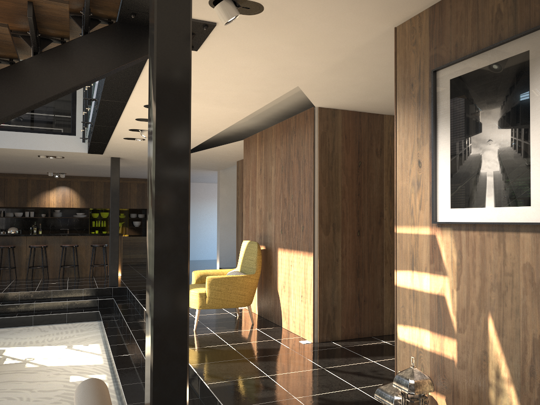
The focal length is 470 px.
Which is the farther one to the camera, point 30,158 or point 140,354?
point 30,158

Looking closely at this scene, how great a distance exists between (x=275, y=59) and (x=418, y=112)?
1.38 m

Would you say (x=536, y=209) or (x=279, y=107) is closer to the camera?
(x=536, y=209)

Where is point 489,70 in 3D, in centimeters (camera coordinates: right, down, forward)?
(113, -71, 241)

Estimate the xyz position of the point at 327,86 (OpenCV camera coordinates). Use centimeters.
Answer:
(56, -119, 456)

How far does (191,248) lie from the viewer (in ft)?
53.2

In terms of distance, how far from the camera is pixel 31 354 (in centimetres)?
671

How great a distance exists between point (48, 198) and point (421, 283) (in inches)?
517

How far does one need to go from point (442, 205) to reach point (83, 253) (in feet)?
33.9

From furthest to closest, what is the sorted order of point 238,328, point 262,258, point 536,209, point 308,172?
1. point 262,258
2. point 238,328
3. point 308,172
4. point 536,209

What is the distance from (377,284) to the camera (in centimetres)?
563

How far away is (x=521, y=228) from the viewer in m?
2.25

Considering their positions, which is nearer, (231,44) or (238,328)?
(231,44)

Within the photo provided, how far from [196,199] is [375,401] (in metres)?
13.3

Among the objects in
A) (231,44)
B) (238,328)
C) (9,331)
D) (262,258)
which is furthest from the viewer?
(9,331)

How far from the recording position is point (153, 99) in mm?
2197

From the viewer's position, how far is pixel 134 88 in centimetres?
465

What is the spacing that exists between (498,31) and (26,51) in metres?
2.96

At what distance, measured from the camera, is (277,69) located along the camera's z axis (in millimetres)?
4058

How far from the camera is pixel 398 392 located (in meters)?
2.71

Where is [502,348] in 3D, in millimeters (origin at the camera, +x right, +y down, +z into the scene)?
(1160, 696, 2335)

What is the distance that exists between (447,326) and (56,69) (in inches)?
110

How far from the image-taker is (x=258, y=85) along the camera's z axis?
14.9 ft
